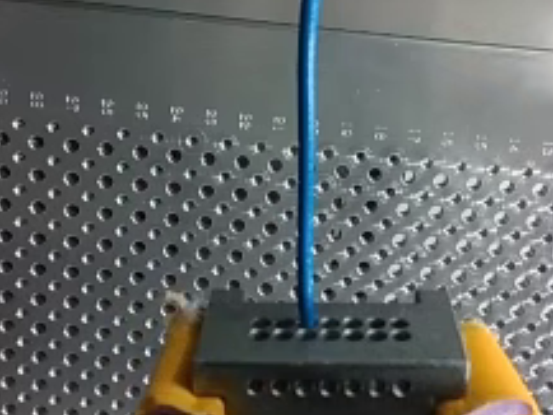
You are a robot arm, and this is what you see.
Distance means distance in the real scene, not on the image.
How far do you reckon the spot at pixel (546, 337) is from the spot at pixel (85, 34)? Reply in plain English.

Just about 335 mm.

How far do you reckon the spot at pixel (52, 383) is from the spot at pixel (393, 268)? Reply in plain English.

Just about 233 mm.

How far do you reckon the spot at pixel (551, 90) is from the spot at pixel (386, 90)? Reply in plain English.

Just about 95 mm.

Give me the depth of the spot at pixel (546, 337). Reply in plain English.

Maybe 480 mm.

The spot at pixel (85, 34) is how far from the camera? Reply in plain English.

It's about 441 mm away.

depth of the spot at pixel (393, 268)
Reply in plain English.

474 mm.

